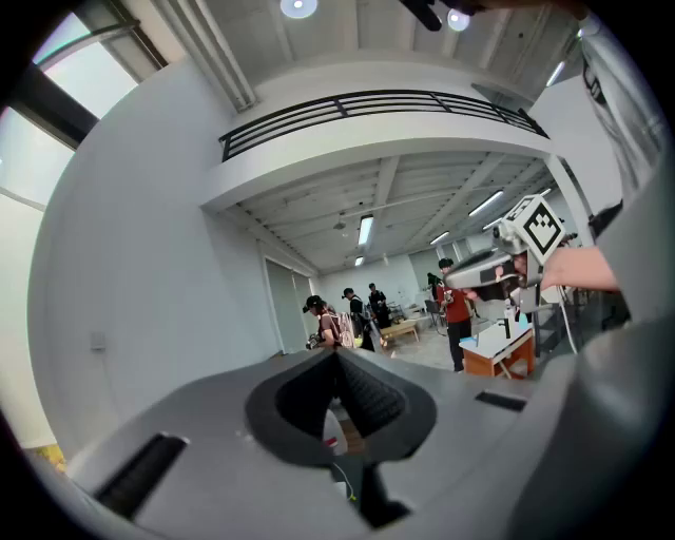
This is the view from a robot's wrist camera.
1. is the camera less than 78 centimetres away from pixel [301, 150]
No.
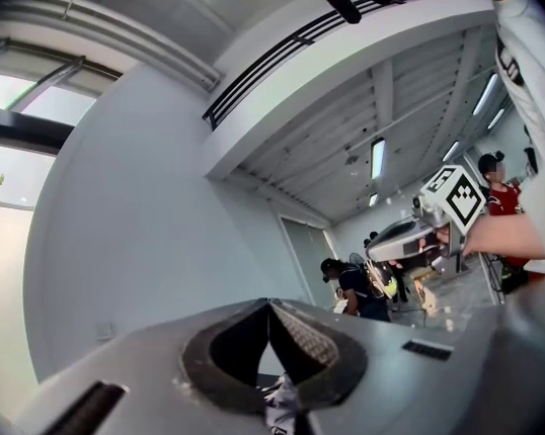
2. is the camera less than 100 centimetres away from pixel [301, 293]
No.
